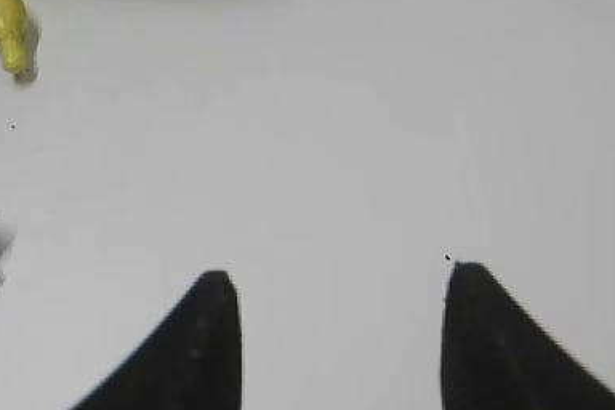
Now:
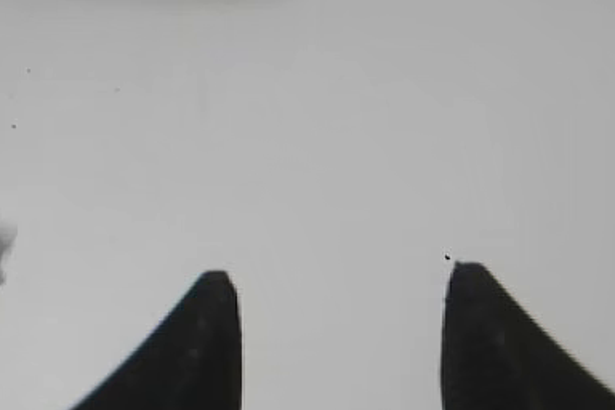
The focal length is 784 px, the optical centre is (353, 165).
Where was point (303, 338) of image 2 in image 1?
[303, 339]
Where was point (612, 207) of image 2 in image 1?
[613, 206]
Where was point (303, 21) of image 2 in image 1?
[303, 20]
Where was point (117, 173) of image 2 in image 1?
[116, 174]
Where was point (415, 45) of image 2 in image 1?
[415, 44]
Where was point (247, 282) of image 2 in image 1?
[246, 283]
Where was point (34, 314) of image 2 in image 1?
[33, 315]
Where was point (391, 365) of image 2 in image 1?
[391, 366]
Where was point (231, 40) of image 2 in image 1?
[230, 40]
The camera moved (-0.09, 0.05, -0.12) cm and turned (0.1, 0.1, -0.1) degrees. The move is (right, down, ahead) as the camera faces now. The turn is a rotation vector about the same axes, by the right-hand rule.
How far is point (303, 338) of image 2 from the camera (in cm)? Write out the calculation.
In image 1: (303, 339)
Lens distortion: small
Without the rotation = (303, 339) rotated by (-0.1, -0.1, 0.1) degrees = (301, 340)
Parallax in x = 301 - 303 = -2 px, too small to triangulate
Estimated depth ~ 36.3 cm
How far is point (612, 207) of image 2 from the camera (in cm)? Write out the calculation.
In image 1: (613, 206)
Lens distortion: small
Without the rotation = (613, 206) rotated by (-0.1, -0.1, 0.1) degrees = (611, 208)
Parallax in x = 611 - 612 = -1 px, too small to triangulate
Estimated depth ~ 42.2 cm
